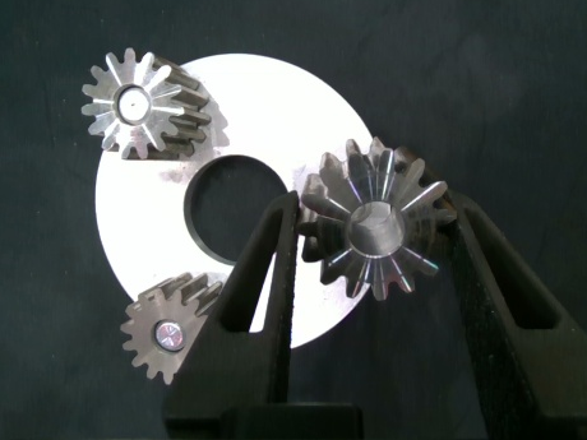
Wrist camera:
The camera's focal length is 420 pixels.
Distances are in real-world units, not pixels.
Point (435, 365) to point (558, 176), how far? 10 cm
How much farther away does point (447, 153) sit than point (520, 376)? 11 cm
Out of point (476, 38) and point (38, 416), which is closer in? Point (476, 38)
Tell me the distance between point (449, 237) and point (520, 376). 5 cm
Camera-to-point (558, 176) range? 17 cm
